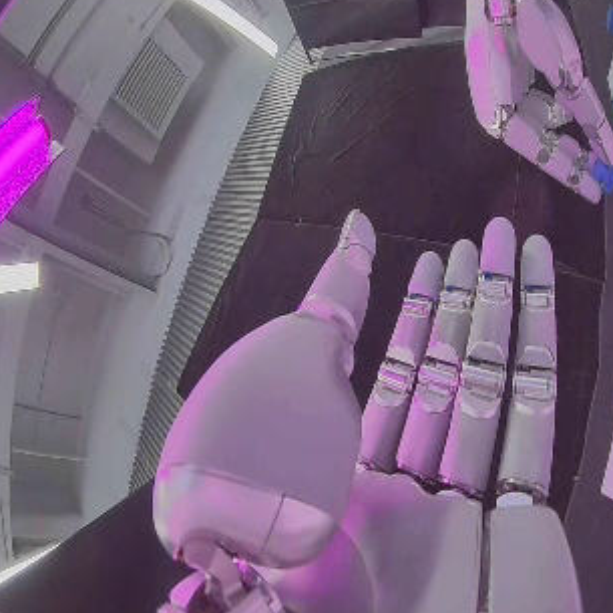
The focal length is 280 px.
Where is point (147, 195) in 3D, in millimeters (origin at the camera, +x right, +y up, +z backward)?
(-1142, 626, -1722)

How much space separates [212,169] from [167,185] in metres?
0.43

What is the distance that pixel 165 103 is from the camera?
1610 mm

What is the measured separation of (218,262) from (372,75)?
0.97m

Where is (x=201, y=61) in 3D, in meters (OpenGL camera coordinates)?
(-0.848, 1.512, -1.730)

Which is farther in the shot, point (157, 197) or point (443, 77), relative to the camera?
point (157, 197)

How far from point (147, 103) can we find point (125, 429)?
5.397 feet

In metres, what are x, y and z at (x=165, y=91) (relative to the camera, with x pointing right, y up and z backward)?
(-1.020, 1.204, -1.580)

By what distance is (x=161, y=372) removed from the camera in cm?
125.5

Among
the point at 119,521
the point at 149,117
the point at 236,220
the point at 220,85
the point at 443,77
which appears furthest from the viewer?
the point at 220,85

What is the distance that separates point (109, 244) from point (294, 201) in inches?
54.61

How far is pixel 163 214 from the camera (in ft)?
5.53

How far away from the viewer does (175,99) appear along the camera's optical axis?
5.444 ft

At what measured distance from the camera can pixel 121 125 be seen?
142.7 centimetres

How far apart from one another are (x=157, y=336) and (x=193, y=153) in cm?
103.3

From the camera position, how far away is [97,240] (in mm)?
1506

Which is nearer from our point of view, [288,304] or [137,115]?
[288,304]

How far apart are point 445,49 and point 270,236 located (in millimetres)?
967

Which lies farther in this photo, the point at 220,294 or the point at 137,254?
the point at 137,254

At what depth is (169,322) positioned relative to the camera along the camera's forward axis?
4.426ft

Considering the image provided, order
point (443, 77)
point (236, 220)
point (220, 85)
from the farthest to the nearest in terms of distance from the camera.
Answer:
point (220, 85) → point (236, 220) → point (443, 77)

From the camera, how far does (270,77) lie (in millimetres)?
1540

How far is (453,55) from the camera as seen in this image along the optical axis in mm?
805
